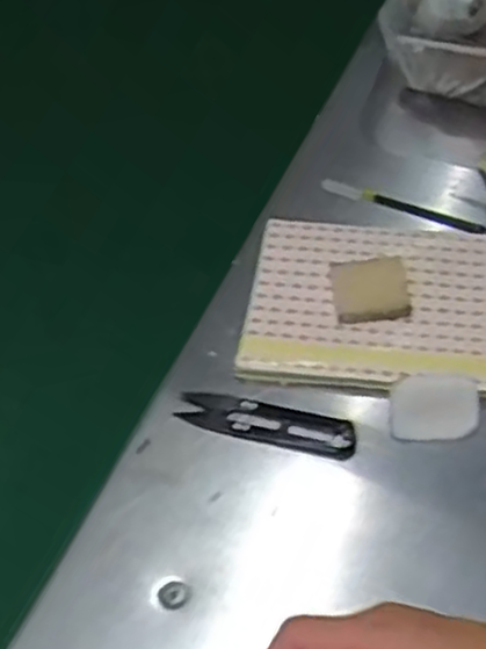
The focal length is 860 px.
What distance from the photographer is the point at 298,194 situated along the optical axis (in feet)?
2.01

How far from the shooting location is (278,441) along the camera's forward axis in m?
0.47

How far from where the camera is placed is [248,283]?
539 mm

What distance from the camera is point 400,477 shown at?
446 millimetres

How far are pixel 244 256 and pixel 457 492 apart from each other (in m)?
0.22

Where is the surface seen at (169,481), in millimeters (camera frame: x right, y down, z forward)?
(-39, 85, 464)

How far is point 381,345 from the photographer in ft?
1.62

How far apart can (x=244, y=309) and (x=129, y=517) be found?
0.485ft

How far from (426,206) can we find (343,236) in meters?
0.07

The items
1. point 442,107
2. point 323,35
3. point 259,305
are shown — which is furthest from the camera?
point 323,35

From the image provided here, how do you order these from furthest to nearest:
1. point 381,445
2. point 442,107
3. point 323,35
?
point 323,35 → point 442,107 → point 381,445

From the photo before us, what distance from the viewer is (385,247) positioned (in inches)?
21.22

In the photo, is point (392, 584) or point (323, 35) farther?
point (323, 35)

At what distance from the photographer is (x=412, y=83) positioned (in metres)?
0.65

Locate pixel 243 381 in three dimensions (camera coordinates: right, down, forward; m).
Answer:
(0.000, 0.033, 0.493)

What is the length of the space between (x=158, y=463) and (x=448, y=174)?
0.30m

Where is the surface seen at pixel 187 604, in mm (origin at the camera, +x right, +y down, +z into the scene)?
(-27, 139, 419)

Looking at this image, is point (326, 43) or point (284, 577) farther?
point (326, 43)

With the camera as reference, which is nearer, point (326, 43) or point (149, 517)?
point (149, 517)

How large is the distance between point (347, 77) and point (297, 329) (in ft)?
0.88

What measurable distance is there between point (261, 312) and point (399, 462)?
0.417 feet

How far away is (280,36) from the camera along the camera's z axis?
1.23 m

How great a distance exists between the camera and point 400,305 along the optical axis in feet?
1.68
